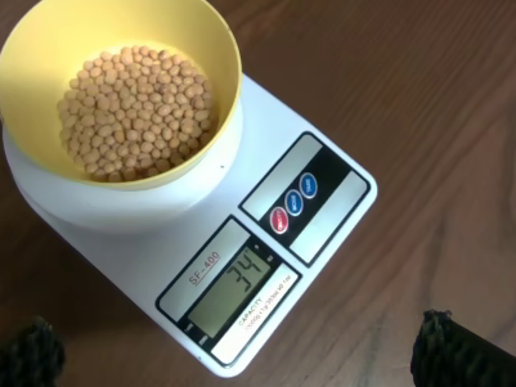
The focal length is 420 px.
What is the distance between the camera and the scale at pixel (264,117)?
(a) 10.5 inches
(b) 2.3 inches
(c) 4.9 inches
a
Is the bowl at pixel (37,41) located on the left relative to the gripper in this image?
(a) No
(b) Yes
b
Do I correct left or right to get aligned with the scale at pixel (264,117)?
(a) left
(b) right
b
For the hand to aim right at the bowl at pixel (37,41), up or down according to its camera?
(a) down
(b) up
b
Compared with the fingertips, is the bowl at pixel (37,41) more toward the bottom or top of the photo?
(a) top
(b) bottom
a
